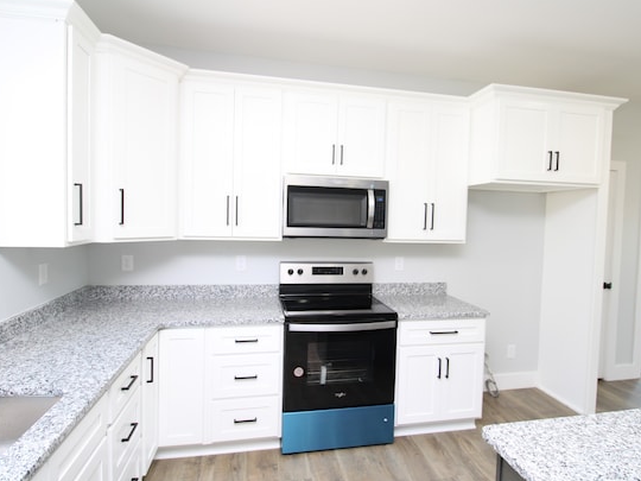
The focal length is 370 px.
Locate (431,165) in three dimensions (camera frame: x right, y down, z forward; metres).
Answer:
(0.80, -0.54, 2.69)

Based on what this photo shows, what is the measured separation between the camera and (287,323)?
227 cm

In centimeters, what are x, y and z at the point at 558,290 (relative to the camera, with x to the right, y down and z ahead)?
(202, 42, 312)

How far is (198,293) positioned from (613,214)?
3.70 m

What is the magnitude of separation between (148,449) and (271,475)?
2.28 ft

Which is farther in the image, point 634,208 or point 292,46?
point 634,208

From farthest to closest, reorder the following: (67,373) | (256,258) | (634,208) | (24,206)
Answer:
(634,208)
(256,258)
(24,206)
(67,373)

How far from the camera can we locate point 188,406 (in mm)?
2221

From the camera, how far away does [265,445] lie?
239cm

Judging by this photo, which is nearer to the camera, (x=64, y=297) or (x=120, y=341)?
(x=120, y=341)

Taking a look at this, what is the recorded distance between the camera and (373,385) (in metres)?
2.38

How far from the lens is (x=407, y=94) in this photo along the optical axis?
2612 millimetres

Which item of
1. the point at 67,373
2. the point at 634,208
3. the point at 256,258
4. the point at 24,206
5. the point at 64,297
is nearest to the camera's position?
the point at 67,373

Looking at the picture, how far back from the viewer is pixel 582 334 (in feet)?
9.42

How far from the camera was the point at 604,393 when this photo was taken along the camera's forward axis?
10.7 feet

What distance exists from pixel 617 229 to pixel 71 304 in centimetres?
445

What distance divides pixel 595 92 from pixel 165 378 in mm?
3978

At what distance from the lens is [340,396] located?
233cm

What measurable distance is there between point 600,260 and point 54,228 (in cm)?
349

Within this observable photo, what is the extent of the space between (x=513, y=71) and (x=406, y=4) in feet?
4.28

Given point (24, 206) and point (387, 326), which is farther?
point (387, 326)

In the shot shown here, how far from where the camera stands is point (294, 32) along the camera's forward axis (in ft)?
7.82

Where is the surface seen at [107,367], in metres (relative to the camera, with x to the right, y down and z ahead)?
(-0.83, 0.50, 1.48)
